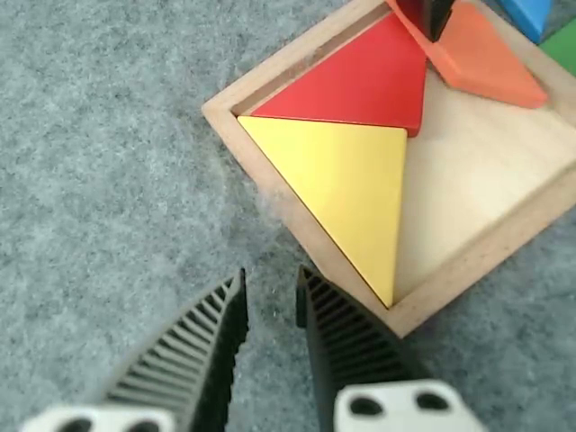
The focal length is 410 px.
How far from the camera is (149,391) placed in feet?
0.264

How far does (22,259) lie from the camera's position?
7.46 inches

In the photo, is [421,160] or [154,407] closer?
[154,407]

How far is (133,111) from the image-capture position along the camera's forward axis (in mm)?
199

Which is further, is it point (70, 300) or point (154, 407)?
point (70, 300)

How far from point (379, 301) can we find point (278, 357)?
1.91 inches

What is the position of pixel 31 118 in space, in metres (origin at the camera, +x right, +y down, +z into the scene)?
(-0.123, -0.046, 0.205)

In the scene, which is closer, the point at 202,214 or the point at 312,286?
the point at 312,286

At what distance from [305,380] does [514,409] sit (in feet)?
0.252

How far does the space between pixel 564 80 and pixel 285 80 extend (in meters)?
0.117

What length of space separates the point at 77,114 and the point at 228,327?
0.151 meters

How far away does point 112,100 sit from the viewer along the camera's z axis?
0.661 feet

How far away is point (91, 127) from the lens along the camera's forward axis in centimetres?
20.0

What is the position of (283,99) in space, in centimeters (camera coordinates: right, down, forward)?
(0.2, -4.9, 18.0)

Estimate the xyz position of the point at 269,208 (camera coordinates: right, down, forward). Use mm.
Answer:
(-4, -1, 179)

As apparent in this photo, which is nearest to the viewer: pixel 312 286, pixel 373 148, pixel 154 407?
pixel 154 407

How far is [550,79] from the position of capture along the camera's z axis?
0.171m

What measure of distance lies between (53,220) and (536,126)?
0.216 metres

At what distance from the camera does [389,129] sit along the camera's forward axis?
165 mm

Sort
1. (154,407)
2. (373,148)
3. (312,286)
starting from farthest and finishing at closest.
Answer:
(373,148) > (312,286) > (154,407)

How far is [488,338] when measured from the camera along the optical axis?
0.153m

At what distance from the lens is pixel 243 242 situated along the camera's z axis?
179 mm

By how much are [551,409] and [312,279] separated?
0.358 ft
